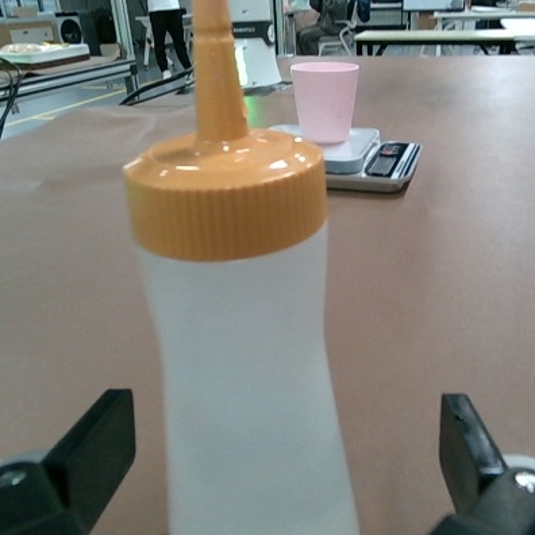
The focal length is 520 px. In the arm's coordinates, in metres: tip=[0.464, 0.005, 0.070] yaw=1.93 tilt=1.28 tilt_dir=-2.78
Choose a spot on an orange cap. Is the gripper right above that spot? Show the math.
Orange cap: at (224, 191)
Going straight down, the gripper lands at: (291, 403)
Gap right in the image ≈ -0.008 m
Gap up in the image ≈ -0.019 m (measured parallel to the ground, though from here the point appears above the landing spot)
Image right, in the arm's axes = (cos(yaw), sin(yaw)) = (cos(1.93), sin(1.93)) = (-0.352, 0.936)
Image up, in the arm's axes = (-sin(yaw), cos(yaw)) = (-0.936, -0.352)
Move = gap right × image right + gap up × image up = -0.008 × (-0.352, 0.936) + (-0.019) × (-0.936, -0.352) = (0.021, -0.001) m
Target = tip + move = (0.464, 0.005) + (0.021, -0.001) = (0.485, 0.004) m
Length of the move = √(0.021² + (-0.001)²) = 0.021 m
Lined up (within 0.02 m)? 0.021 ≥ 0.02, so no
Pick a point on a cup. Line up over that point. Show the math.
Cup: at (324, 85)
Going straight down, the gripper lands at: (291, 403)
Gap right in the image ≈ 0.018 m
Gap up in the image ≈ 0.445 m
Image right, in the arm's axes = (cos(yaw), sin(yaw)) = (cos(1.93), sin(1.93)) = (-0.352, 0.936)
Image up, in the arm's axes = (-sin(yaw), cos(yaw)) = (-0.936, -0.352)
Move = gap right × image right + gap up × image up = 0.018 × (-0.352, 0.936) + 0.445 × (-0.936, -0.352) = (-0.423, -0.140) m
Target = tip + move = (0.464, 0.005) + (-0.423, -0.140) = (0.041, -0.135) m
Length of the move = √((-0.423)² + (-0.140)²) = 0.446 m
Already lined up (within 0.02 m)? 0.446 ≥ 0.02, so no
